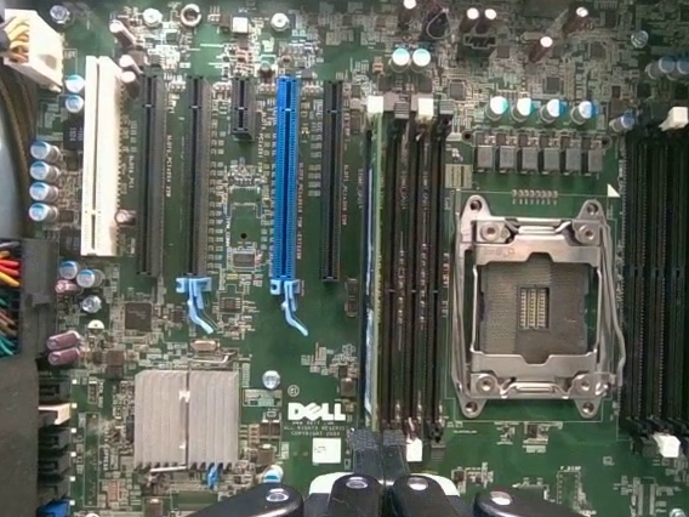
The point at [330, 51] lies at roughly 22.3 cm from the camera.
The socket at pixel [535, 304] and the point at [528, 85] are 10.3 cm apart.
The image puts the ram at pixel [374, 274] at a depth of 21.2 cm.
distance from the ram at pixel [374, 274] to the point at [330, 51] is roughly 10.6 cm
